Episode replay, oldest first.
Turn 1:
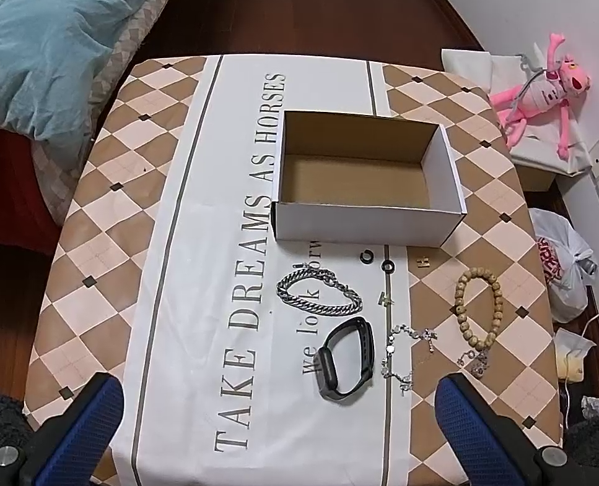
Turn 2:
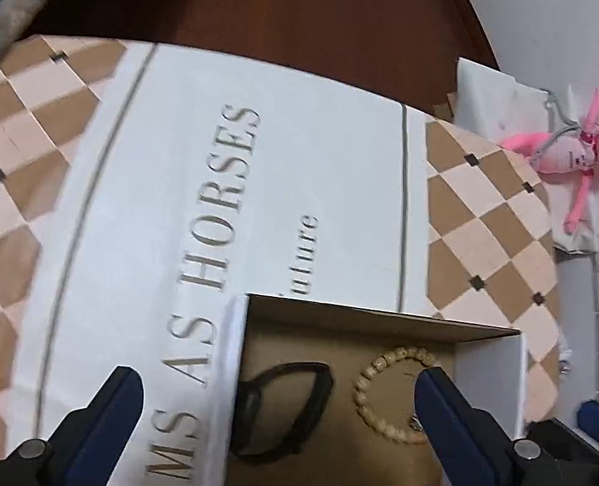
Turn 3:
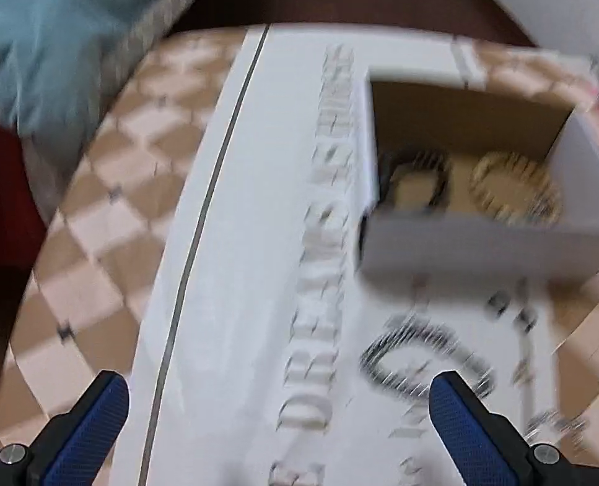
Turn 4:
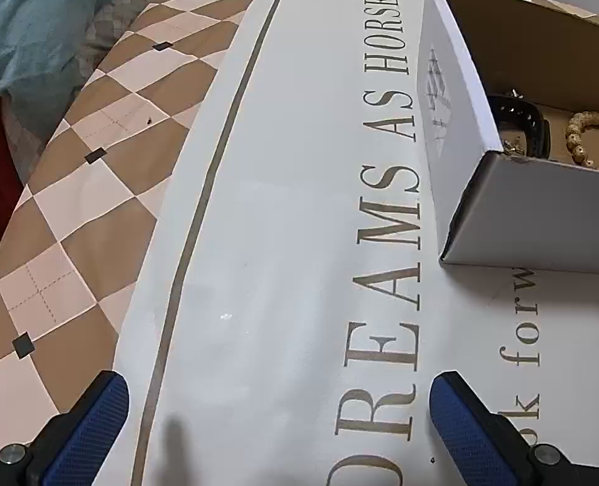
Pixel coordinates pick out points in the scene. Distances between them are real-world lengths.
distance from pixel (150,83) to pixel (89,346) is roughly 18.4 centimeters
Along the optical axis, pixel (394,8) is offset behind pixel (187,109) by 4.5 centimeters.
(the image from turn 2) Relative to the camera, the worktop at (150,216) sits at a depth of 23.5 centimeters.
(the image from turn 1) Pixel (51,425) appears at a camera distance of 7.2 centimeters.
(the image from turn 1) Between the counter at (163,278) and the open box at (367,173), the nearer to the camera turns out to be the counter.
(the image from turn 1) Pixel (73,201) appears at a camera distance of 40.5 centimeters.
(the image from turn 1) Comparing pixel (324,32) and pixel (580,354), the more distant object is pixel (324,32).
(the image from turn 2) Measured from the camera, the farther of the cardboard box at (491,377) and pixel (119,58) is pixel (119,58).
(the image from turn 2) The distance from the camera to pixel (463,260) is 29.5 centimeters.
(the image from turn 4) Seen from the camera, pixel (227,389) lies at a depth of 13.6 centimeters.
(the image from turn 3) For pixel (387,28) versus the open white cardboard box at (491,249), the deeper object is pixel (387,28).
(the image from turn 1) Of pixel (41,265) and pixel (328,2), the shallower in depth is pixel (41,265).
